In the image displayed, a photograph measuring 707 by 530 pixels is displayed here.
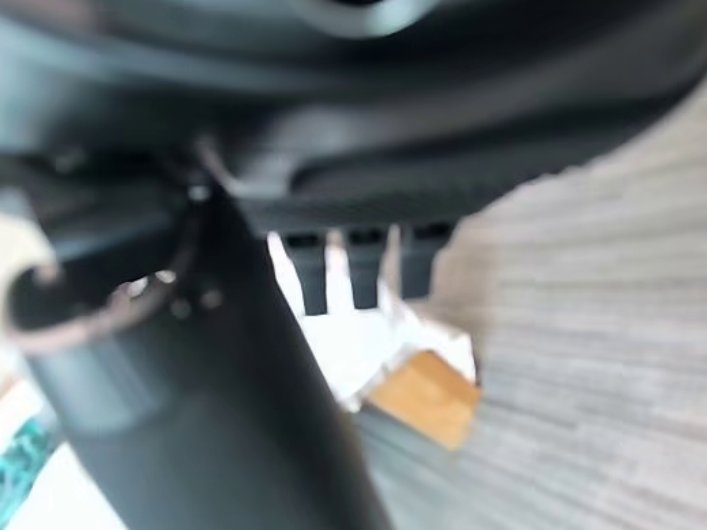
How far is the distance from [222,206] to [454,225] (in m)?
0.081

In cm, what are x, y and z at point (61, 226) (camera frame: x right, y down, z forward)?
(-4.3, -0.6, 6.2)

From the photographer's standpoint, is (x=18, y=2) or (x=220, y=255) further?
(x=220, y=255)

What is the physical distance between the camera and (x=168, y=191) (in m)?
0.064

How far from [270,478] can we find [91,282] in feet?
0.142

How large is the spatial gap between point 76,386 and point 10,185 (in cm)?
3.0

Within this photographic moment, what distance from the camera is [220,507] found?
6.9cm

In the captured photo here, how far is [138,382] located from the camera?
6.2cm

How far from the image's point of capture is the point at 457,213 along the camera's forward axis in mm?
85

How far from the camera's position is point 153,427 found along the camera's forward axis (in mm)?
64

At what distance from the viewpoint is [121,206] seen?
0.063 meters

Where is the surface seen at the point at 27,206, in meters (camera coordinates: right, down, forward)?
(-0.047, -0.008, 0.060)

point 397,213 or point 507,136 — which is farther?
point 397,213

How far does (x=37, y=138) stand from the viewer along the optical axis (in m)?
0.055

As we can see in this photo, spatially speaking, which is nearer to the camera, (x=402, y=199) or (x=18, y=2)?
(x=18, y=2)

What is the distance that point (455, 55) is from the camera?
0.049 m

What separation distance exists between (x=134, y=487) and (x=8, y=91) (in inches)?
2.31

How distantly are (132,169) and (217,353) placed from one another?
31 millimetres

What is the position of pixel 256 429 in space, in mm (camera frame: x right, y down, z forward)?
(-16, 28, 69)

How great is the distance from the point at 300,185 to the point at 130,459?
50mm

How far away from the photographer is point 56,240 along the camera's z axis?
6.2 centimetres
